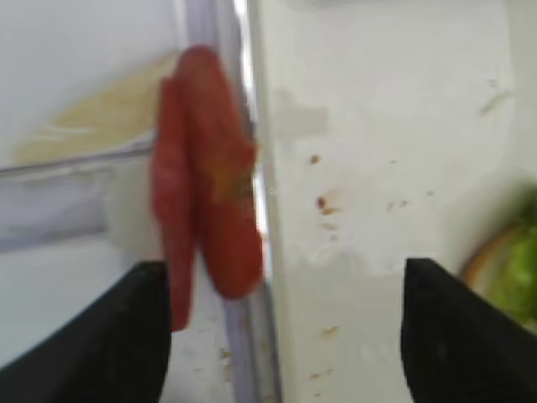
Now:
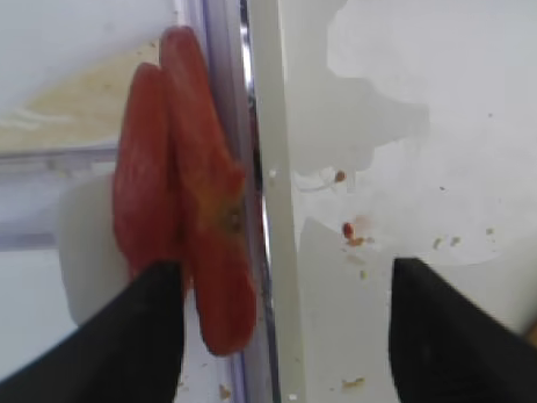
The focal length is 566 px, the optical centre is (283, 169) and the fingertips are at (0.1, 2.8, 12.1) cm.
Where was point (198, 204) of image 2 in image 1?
[214, 182]
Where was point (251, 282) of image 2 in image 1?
[259, 236]
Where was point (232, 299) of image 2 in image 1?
[247, 247]
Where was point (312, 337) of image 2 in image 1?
[296, 295]
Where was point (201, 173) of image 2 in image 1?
[220, 154]
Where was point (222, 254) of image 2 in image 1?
[237, 215]
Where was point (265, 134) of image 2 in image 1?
[259, 128]
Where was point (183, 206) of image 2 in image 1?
[199, 186]
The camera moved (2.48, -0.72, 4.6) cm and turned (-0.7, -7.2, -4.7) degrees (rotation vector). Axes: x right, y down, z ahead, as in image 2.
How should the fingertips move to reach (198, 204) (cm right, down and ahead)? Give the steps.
Match in image 1: (214, 182)
Lens distortion: small
With the camera's turn undone = (214, 182) rotated by (0.7, 7.2, 4.7) degrees = (285, 172)
Parallax in x = 285 - 198 = 87 px
Pixels from centre = 285 - 283 = 2 px
Depth = (focal length * move right - pixels from centre * move ahead) / parallax = (566 * 2.48 - 2 * 4.6) / 87 = (1403.68 - 9.2) / 87 = 1394.48 / 87 = 16.0 cm
Right of the camera = (x - centre x) * depth / focal length = (198 - 283) * 16.0 / 566 = -2.4 cm
Down from the camera = (y - centre y) * depth / focal length = (204 - 169) * 16.0 / 566 = 1.0 cm
From the fingertips = (right, down, depth) - fingertips = (-2.4, 1.0, 16.0) - (0.1, 2.8, 12.1) = (-2.5, -1.8, 3.9) cm
Between the fingers? no
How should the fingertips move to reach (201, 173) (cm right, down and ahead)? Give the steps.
Match in image 1: (220, 154)
Lens distortion: small
With the camera's turn undone = (220, 154) rotated by (0.7, 7.2, 4.7) degrees = (293, 145)
Parallax in x = 293 - 201 = 92 px
Pixels from centre = 293 - 283 = 10 px
Depth = (focal length * move right - pixels from centre * move ahead) / parallax = (566 * 2.48 - 10 * 4.6) / 92 = (1403.68 - 46) / 92 = 1357.68 / 92 = 14.8 cm
Right of the camera = (x - centre x) * depth / focal length = (201 - 283) * 14.8 / 566 = -2.1 cm
Down from the camera = (y - centre y) * depth / focal length = (173 - 169) * 14.8 / 566 = 0.1 cm
From the fingertips = (right, down, depth) - fingertips = (-2.1, 0.1, 14.8) - (0.1, 2.8, 12.1) = (-2.2, -2.7, 2.7) cm
Between the fingers? no
